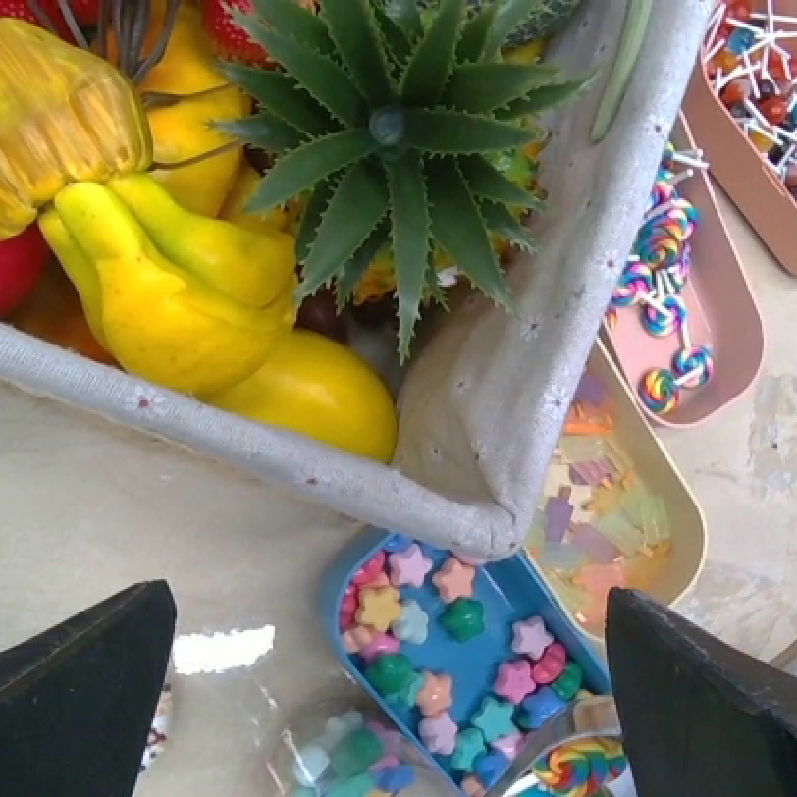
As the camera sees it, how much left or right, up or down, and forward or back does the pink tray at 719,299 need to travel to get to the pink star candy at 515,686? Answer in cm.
left by 12.5, down by 21.8, back by 3.5
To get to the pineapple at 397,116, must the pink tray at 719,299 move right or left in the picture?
left
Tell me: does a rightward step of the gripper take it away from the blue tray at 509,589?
No
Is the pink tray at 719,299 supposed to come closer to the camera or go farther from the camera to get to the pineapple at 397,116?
closer
